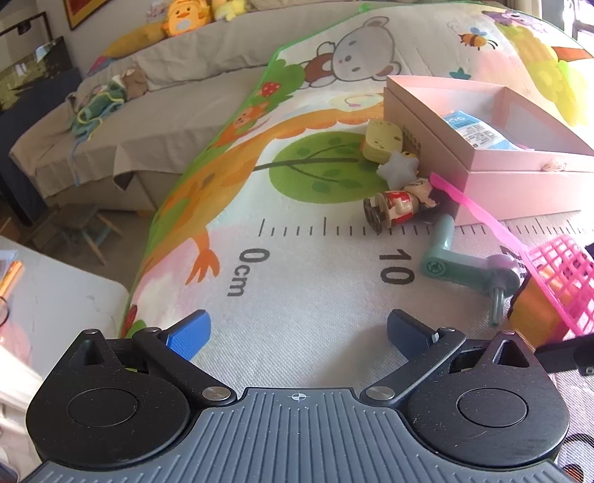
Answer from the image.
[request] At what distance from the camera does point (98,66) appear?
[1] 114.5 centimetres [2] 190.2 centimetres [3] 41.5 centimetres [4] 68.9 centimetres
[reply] 1
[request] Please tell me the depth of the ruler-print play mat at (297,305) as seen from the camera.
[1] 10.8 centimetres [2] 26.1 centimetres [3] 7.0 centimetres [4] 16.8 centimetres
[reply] 4
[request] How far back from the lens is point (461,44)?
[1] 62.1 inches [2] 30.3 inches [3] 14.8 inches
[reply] 3
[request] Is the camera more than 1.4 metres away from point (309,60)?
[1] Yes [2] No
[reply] 2
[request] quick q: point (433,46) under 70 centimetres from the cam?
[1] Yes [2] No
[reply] 1
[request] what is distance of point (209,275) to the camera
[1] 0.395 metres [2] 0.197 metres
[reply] 2
